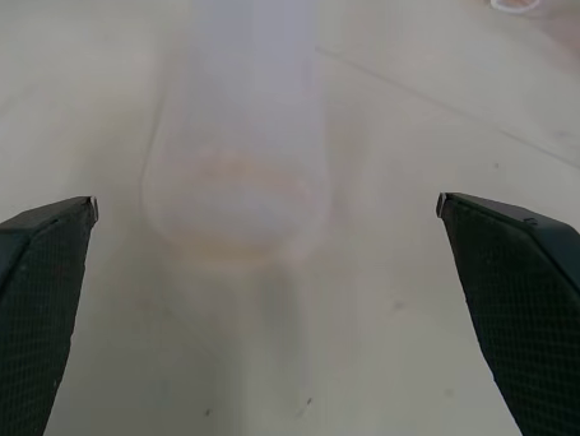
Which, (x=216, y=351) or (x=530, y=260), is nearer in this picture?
(x=530, y=260)

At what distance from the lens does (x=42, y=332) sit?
71mm

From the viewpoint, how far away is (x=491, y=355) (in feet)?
0.29

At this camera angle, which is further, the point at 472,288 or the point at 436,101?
the point at 436,101

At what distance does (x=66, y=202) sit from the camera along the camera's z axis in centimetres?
9.5

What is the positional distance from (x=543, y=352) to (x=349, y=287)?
5.87 inches

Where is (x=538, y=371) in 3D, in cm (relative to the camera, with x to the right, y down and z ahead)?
(3.5, 2.2, 7.6)

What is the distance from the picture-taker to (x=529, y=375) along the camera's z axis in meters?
0.08

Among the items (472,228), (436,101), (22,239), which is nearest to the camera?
(22,239)

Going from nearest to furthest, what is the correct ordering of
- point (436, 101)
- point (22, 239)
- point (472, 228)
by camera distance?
point (22, 239), point (472, 228), point (436, 101)

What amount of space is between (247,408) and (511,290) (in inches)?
4.75

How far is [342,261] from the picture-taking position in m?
0.23

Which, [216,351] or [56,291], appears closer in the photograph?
[56,291]

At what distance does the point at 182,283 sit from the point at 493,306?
150 millimetres

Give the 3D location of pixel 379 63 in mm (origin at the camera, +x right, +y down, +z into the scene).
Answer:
(69, -121, 393)

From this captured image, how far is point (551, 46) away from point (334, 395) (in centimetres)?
41.6

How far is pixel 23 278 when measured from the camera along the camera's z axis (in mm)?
66

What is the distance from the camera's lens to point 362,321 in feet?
0.69

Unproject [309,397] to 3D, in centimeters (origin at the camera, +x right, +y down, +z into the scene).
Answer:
(0.6, 6.3, 18.3)

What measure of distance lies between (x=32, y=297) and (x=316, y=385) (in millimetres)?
136

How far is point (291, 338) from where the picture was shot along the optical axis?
0.20 metres

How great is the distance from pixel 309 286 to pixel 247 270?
0.090 ft

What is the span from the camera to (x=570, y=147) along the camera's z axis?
1.107ft
